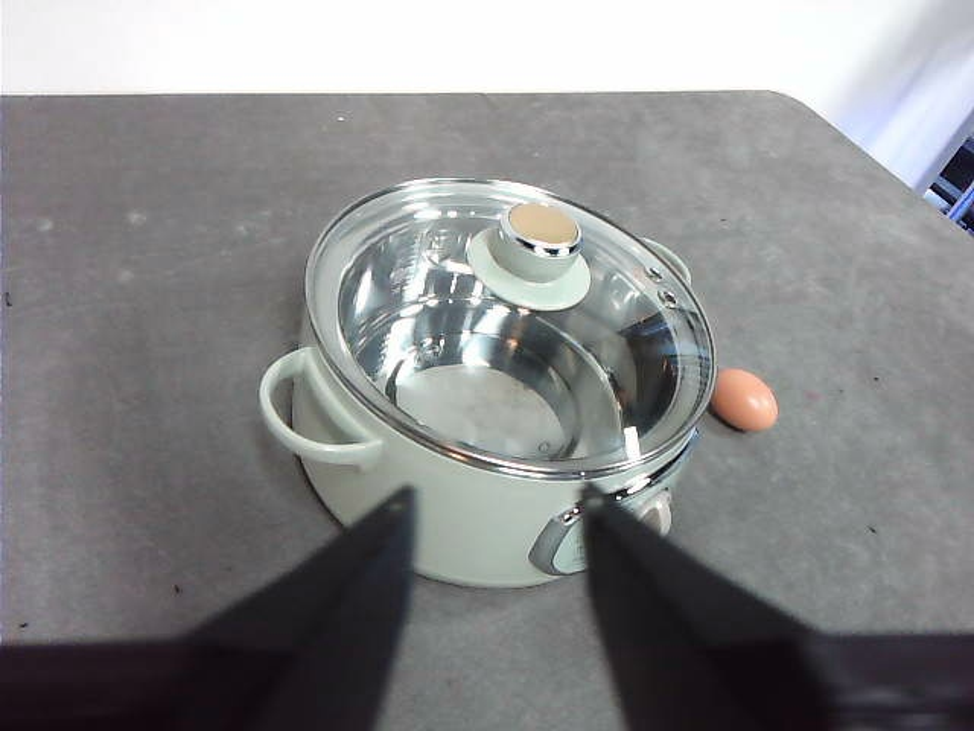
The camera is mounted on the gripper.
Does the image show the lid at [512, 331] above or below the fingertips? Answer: above
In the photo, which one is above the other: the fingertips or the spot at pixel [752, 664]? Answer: the fingertips
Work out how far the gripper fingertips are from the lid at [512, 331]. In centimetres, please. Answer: 37.1 cm
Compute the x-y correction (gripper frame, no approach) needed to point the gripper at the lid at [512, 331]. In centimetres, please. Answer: 1.0 cm right and 7.9 cm down
